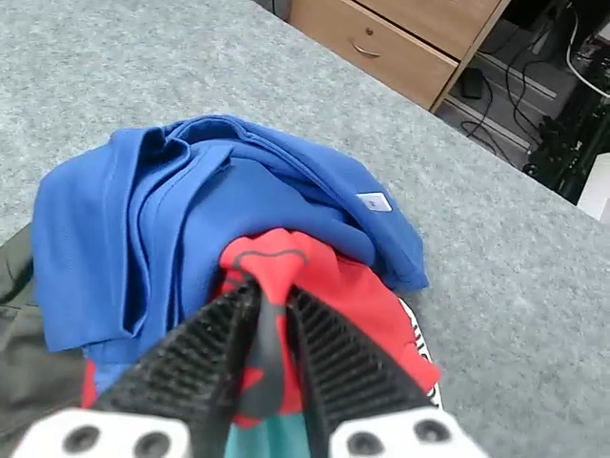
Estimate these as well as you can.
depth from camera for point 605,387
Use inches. 12.7 inches.
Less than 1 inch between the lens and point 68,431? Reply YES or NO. NO.
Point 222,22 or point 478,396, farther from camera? Point 222,22.
